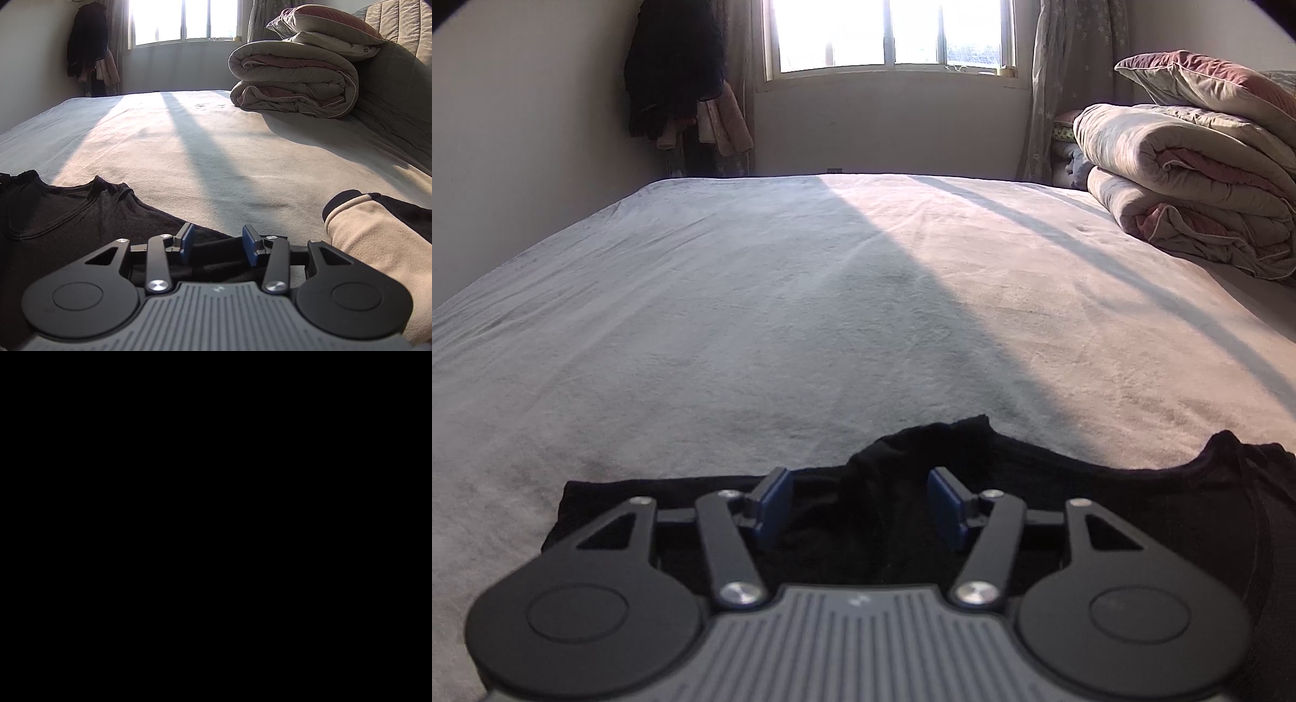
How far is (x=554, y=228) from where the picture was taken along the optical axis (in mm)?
1325

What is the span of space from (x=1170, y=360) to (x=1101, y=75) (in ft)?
7.040

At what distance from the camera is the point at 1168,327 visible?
1.062ft

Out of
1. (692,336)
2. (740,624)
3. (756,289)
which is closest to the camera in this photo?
(740,624)

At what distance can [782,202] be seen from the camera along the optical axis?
31.16 inches

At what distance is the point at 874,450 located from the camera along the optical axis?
19.4cm

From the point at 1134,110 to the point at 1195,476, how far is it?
0.902 m

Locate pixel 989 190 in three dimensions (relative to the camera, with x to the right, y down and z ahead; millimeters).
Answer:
(330, -477, 891)

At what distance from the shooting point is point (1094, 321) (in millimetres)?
336

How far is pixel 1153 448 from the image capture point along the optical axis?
0.665 ft

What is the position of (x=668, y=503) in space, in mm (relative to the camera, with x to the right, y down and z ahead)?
(-94, 61, 178)

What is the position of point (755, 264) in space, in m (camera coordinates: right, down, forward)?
(-0.124, -0.141, 0.469)

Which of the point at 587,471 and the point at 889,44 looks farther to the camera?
the point at 889,44

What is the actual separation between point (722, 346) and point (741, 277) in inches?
6.17

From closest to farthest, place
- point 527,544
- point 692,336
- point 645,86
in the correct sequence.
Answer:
point 527,544, point 692,336, point 645,86

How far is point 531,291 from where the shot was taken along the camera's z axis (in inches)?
19.45

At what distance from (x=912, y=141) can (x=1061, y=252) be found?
176.4 cm

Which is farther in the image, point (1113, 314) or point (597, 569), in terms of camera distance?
point (1113, 314)

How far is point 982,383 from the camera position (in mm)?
263

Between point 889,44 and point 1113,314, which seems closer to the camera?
point 1113,314

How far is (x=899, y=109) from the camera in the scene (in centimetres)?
179.3

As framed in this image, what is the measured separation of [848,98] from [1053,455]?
7.360 ft

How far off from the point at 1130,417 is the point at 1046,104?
1.953 metres
